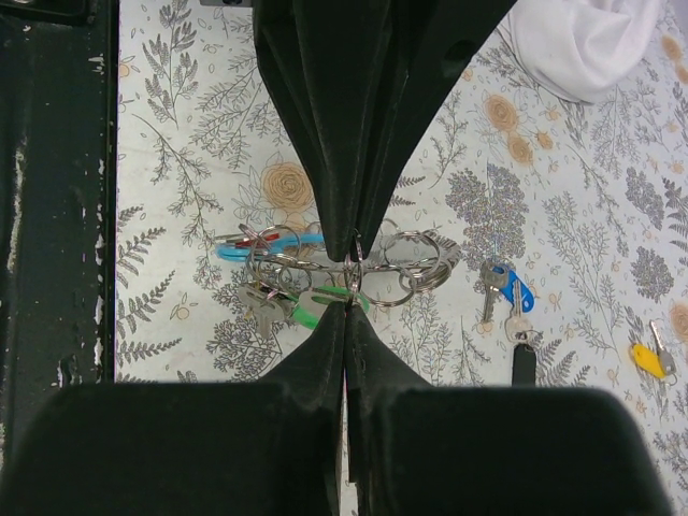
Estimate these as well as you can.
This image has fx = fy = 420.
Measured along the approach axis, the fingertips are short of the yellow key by 10.0 centimeters.
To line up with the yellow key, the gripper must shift right.
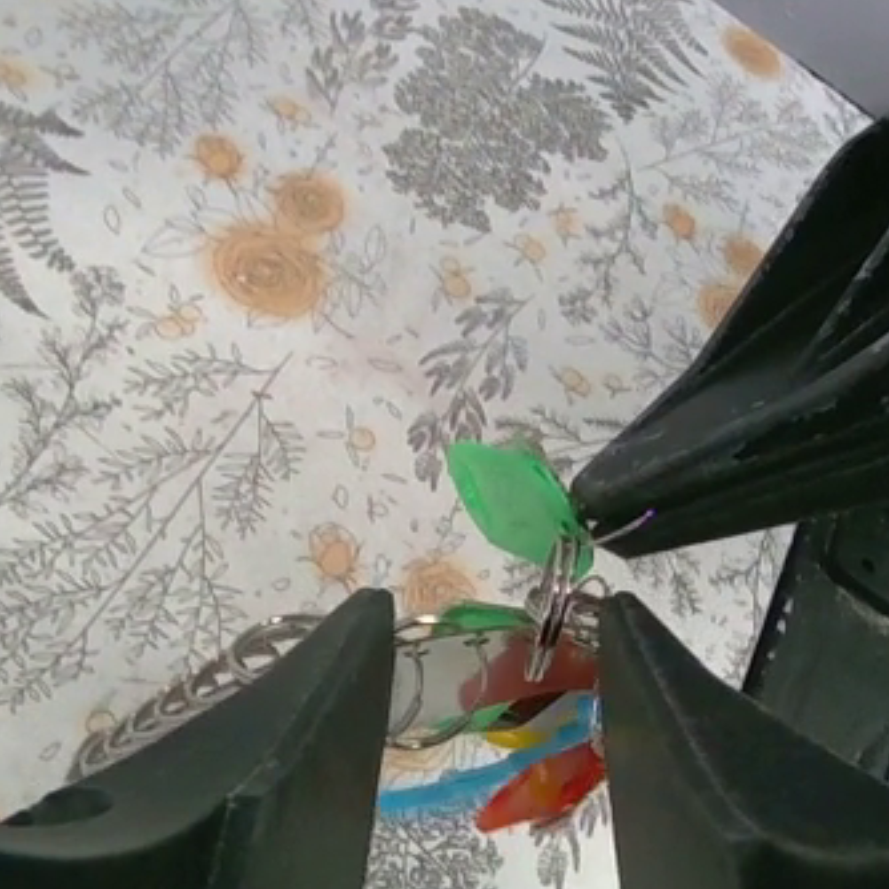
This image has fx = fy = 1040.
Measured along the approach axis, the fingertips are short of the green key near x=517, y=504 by 2.2 centimeters.
